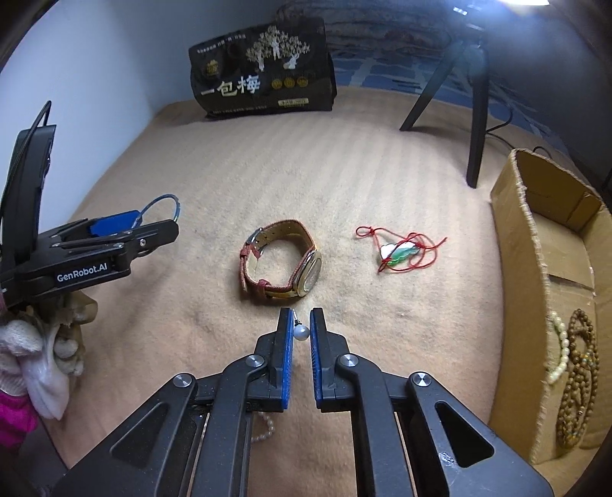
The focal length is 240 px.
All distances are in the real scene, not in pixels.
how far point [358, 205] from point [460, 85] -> 57.4 centimeters.
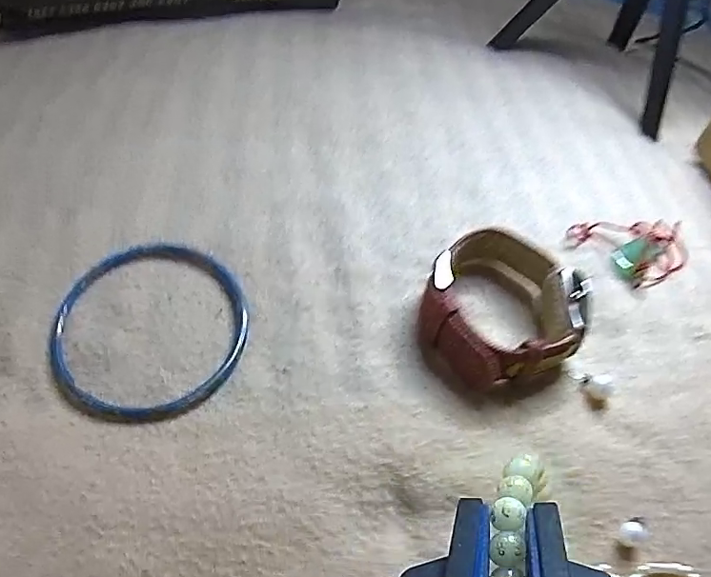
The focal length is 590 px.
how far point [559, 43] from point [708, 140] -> 14.4 centimeters.
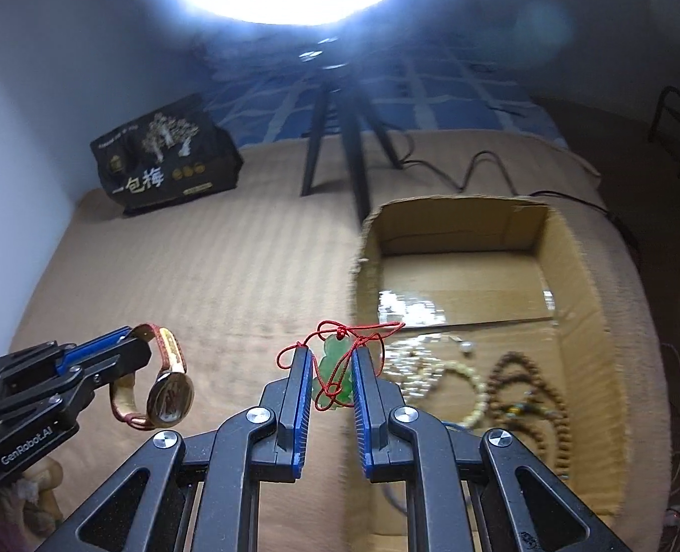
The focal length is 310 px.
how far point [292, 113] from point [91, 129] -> 51.9 centimeters.
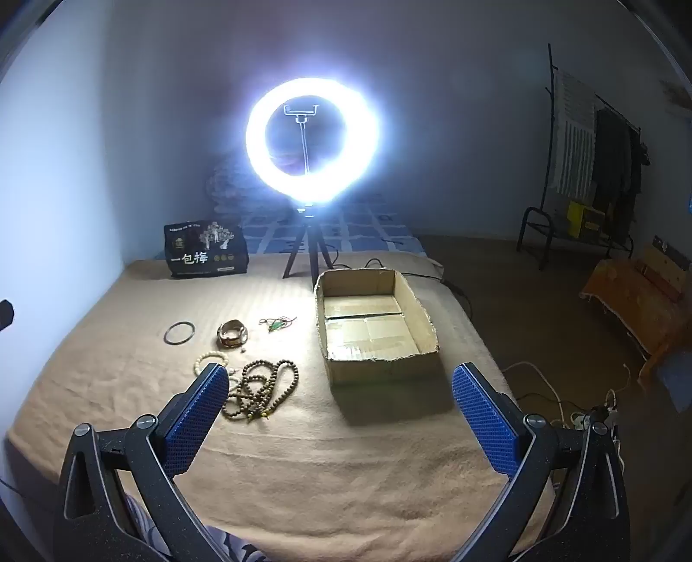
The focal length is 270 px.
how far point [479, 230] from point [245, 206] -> 170.6 centimeters.
